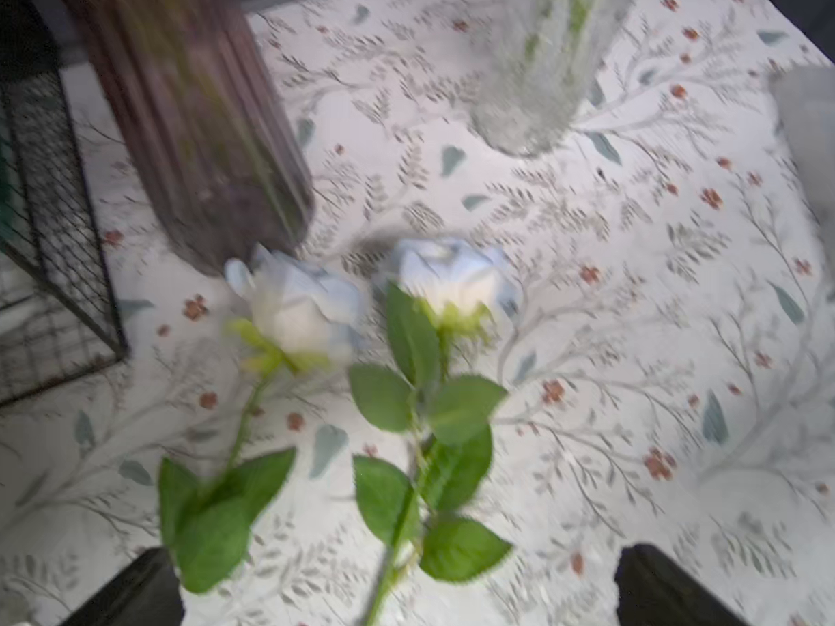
To be in line with the dark purple vase at (201,112), the fingertips should slide 9 centimetres left.
The dark purple vase at (201,112) lies at roughly 21 centimetres from the camera.
